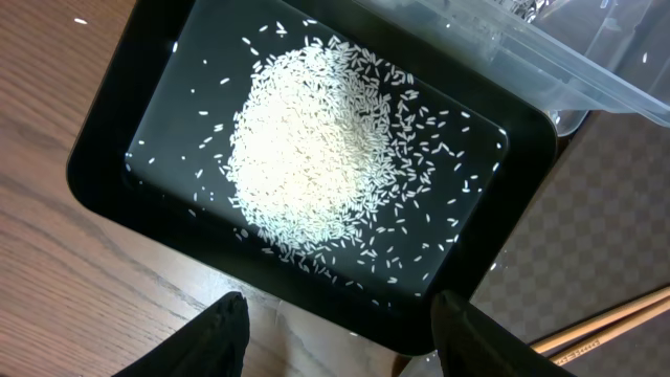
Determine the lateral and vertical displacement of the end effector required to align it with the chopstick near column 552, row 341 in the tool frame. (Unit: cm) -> Aligning the claw with the chopstick near column 552, row 341 in the tool frame takes 18.4 centimeters to the right and 17.1 centimeters down.
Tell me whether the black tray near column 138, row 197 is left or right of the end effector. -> In the photo, the black tray near column 138, row 197 is found to the left of the gripper.
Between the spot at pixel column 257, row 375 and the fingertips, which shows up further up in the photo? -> In the photo, the fingertips appear further up.
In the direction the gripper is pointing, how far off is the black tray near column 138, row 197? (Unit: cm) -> For the fingertips to be even with the black tray near column 138, row 197, the arm must advance 14.8 centimeters.
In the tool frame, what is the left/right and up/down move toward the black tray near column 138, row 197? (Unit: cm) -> The alignment correction needed for the black tray near column 138, row 197 in gripper coordinates is 14.5 centimeters to the left and 4.2 centimeters down.
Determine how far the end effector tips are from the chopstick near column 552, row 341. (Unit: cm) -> The distance from the fingertips to the chopstick near column 552, row 341 is 28.3 centimeters.
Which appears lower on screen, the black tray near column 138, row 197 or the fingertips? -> In the image, the fingertips appear lower than the black tray near column 138, row 197.
